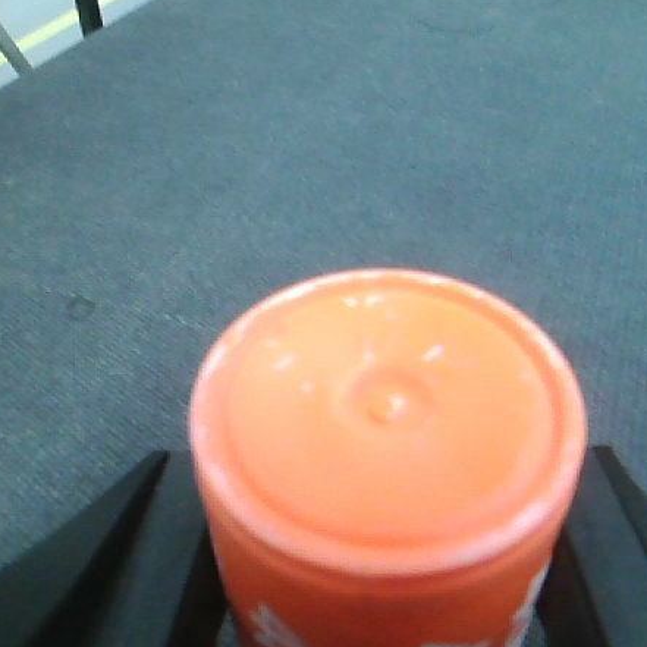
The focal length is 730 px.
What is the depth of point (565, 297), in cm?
20.6
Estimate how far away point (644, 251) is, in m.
0.223
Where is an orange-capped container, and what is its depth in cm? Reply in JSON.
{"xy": [388, 420], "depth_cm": 8.2}
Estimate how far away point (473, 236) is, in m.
0.223
